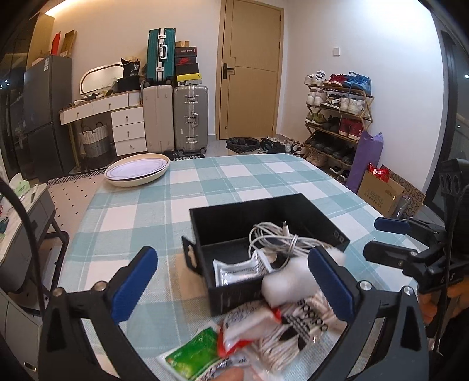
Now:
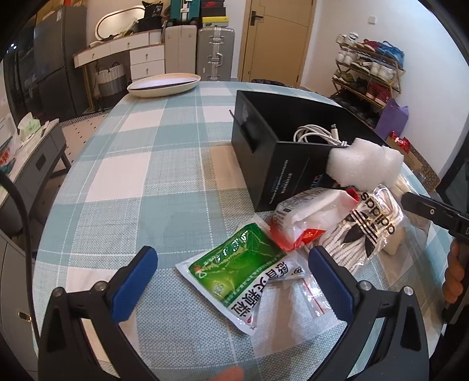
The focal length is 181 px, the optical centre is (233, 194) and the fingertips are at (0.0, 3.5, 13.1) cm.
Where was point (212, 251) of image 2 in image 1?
[179, 349]
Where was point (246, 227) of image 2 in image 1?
[202, 332]
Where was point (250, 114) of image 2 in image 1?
[196, 242]
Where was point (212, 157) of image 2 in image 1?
[177, 266]
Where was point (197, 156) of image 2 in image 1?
[165, 266]
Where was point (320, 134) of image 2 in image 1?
[271, 235]
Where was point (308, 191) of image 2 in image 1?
[249, 303]
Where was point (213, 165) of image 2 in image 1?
[178, 275]
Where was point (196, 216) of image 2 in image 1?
[166, 321]
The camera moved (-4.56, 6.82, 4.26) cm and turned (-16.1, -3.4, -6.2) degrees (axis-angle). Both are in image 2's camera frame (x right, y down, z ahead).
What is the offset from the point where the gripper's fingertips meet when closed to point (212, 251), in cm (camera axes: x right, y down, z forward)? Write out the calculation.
Same point in image 1: (179, 349)
Lens distortion: too large to triangulate
Depth by eye ~ 12.5 cm
Right of the camera ~ -1.5 cm
Down from the camera ~ 4.1 cm
From the fingertips = (right, down, depth) - fingertips = (-1.5, 4.1, 12.5) - (0.0, 3.5, 13.1) = (-1.5, 0.6, -0.6) cm
Is that point where the fingertips would close? yes
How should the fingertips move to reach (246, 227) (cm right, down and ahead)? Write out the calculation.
Same point in image 1: (202, 332)
Lens distortion: too large to triangulate
Depth by eye ~ 14.1 cm
Right of the camera = (x - centre x) * depth / focal length = (246 - 233) * 14.1 / 181 = 1.0 cm
Down from the camera = (y - centre y) * depth / focal length = (227 - 194) * 14.1 / 181 = 2.6 cm
From the fingertips = (right, down, depth) - fingertips = (1.0, 2.6, 14.1) - (0.0, 3.5, 13.1) = (1.0, -0.9, 1.0) cm
Is that point where the fingertips would close? maybe
